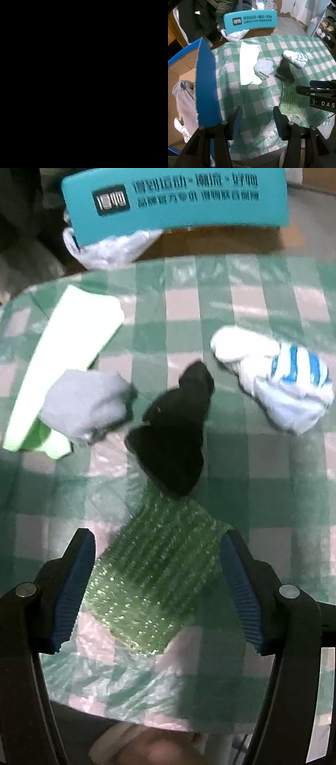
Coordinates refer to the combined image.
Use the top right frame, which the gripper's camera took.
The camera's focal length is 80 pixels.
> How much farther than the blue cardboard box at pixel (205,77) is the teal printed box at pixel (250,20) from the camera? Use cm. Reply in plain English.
About 19.8 cm.
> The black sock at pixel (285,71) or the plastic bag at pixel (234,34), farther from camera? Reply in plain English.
It would be the plastic bag.
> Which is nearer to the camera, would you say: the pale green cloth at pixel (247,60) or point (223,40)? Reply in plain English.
The pale green cloth at pixel (247,60), I think.
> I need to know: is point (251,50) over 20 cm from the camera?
Yes
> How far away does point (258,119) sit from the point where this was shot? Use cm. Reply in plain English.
Roughly 19.3 cm.
